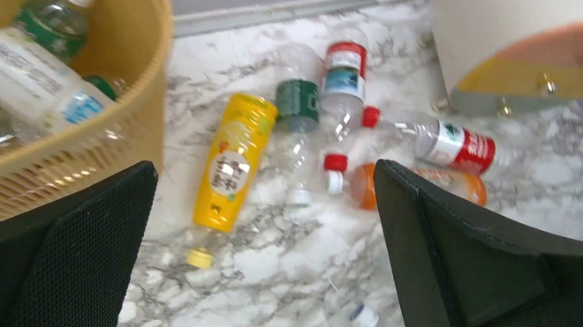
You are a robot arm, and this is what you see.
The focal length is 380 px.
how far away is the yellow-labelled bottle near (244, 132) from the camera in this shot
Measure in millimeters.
469 mm
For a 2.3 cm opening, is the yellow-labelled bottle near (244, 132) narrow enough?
no
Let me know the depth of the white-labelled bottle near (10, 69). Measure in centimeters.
32 cm
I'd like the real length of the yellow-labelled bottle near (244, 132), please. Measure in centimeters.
21 cm
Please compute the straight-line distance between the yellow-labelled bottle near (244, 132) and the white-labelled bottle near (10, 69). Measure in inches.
10 in
